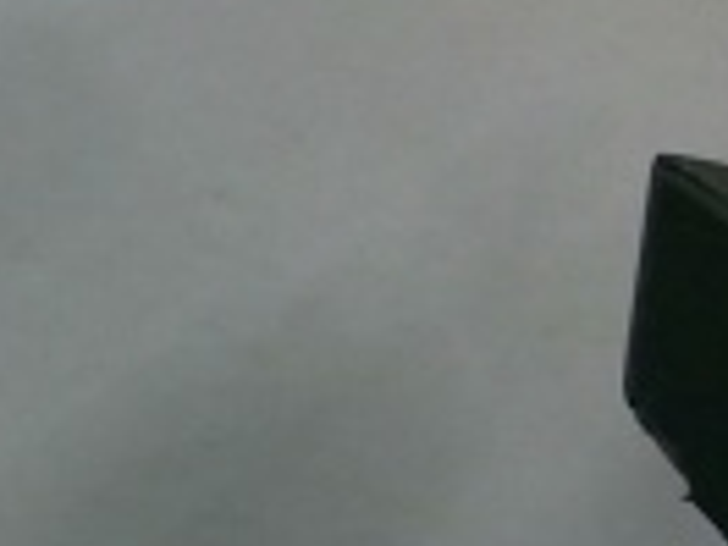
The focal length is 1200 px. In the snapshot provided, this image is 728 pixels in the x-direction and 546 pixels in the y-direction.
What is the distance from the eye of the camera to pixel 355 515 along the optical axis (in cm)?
13.3

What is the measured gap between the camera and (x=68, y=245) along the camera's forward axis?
14.2 centimetres

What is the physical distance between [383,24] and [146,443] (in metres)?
0.060

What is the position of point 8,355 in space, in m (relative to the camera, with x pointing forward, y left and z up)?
(0.137, 0.042, -0.010)

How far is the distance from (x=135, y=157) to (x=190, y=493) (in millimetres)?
42

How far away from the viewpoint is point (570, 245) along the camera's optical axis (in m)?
0.144

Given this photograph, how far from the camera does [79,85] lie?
14.9 centimetres

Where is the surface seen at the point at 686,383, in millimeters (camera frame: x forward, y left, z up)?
(96, -24, -8)

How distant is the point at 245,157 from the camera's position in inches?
5.77

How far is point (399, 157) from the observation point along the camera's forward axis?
147 mm

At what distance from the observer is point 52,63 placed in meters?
0.150

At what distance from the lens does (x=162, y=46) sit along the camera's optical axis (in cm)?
15.1

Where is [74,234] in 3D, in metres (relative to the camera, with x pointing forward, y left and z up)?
(0.142, 0.035, 0.005)

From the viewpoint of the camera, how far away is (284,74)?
151mm

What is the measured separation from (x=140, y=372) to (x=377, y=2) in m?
0.057

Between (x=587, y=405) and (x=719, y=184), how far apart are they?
1.93 inches

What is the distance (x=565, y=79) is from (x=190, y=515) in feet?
0.227

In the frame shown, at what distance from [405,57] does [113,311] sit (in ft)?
0.159
